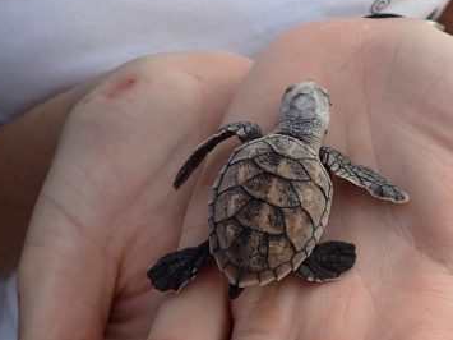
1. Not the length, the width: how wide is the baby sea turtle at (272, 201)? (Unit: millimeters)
62 millimeters or so.
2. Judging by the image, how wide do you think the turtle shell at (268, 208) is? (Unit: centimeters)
My estimate is 3.0 centimeters.
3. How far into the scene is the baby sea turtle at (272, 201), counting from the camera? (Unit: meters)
Approximately 0.272 meters.
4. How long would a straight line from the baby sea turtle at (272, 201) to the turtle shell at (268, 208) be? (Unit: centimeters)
Approximately 0.2 centimeters.
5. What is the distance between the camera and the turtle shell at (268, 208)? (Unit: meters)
Maybe 0.271 meters.
